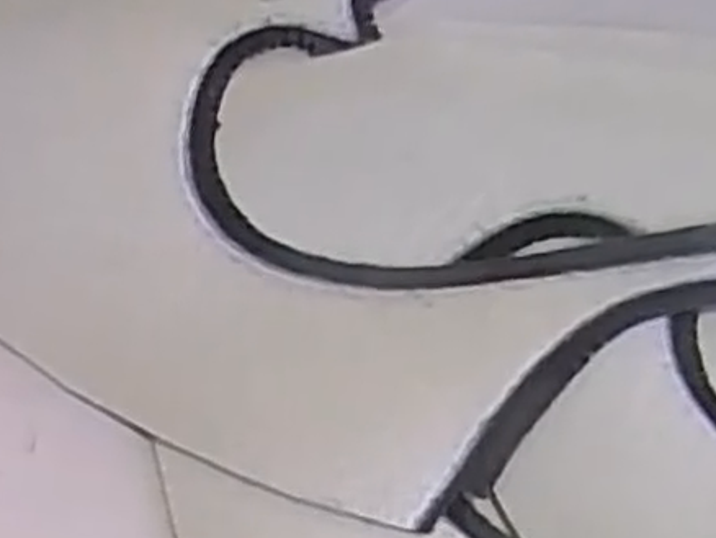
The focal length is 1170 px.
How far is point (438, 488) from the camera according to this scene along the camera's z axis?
0.22 metres

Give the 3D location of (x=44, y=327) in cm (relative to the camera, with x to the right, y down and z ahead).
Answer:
(-6.3, 1.2, 23.2)

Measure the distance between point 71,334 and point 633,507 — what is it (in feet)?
0.37

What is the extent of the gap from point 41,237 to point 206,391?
0.05 meters

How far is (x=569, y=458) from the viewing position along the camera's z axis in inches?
8.91

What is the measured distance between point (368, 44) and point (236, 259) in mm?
75

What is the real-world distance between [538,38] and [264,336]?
11.4 cm

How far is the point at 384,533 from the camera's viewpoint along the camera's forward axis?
211 mm

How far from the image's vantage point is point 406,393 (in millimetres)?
226

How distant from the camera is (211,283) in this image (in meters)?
0.24

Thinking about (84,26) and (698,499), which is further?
(84,26)

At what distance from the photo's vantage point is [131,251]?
243 mm

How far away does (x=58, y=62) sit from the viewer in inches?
10.97

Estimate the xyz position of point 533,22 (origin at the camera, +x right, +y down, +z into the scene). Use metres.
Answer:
(0.042, -0.060, 0.306)

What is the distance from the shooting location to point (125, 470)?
217 millimetres

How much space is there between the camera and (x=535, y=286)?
0.807 feet

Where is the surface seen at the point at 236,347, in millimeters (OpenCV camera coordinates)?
(-24, 15, 231)

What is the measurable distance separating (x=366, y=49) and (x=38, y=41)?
0.259 feet

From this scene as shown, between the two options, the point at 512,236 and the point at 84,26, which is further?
the point at 84,26

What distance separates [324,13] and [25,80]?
0.07 m

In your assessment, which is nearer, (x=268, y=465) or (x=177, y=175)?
(x=268, y=465)

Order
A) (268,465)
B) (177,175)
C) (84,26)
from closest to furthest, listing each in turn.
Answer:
(268,465) → (177,175) → (84,26)

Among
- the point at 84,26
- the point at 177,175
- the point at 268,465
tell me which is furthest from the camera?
the point at 84,26
